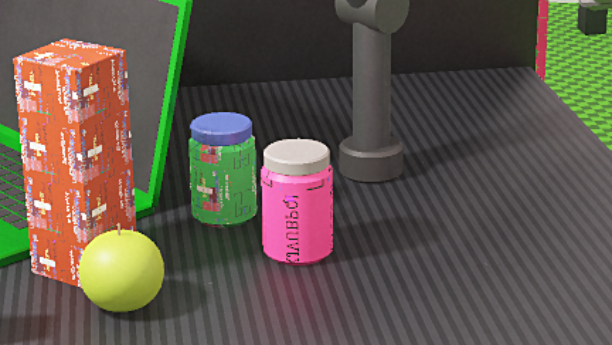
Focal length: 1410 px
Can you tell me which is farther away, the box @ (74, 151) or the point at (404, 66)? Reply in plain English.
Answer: Looks like the point at (404, 66).
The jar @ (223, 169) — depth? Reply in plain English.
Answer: Estimated at 1.36 meters.
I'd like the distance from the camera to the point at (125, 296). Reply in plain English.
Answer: It's about 1.20 meters away.
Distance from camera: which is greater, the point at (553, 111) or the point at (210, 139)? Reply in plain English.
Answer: I'd go with the point at (553, 111).
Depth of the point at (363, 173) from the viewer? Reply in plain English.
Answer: Maybe 1.49 meters.
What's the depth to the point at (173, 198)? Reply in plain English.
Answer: 1.46 meters.
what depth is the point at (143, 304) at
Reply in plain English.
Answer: The camera is 1.22 meters from the point at (143, 304).
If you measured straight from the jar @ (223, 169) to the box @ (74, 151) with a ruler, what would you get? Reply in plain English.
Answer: Just about 0.19 meters.
